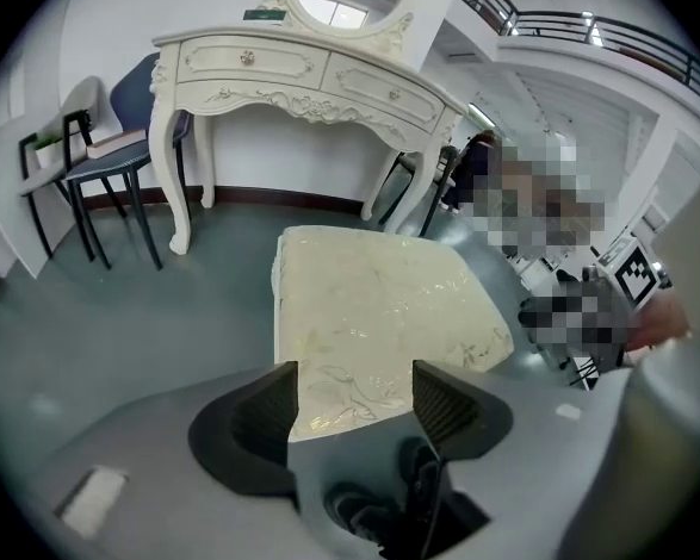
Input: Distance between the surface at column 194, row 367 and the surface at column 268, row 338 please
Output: about 24.4 centimeters
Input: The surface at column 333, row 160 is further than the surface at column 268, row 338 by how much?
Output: about 34.2 centimeters
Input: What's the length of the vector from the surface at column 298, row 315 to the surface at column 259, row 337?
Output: about 46.3 centimeters
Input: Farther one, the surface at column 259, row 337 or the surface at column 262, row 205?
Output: the surface at column 262, row 205
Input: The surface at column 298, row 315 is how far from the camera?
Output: about 16.4 centimeters
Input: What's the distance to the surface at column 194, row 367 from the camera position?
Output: about 40.2 centimeters
